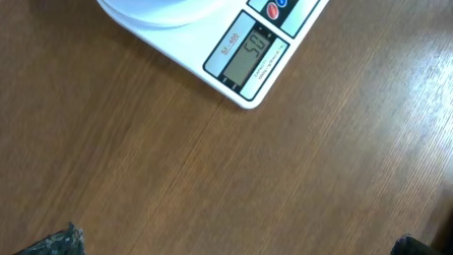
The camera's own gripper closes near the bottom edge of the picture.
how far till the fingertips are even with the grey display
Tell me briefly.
0.241m or so.
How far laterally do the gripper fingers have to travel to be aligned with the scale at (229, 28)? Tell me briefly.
Close to 0.012m to the left.
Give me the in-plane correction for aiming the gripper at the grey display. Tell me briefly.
That's 0.011m to the right and 0.010m up.
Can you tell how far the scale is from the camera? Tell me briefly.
Looks like 0.304m.
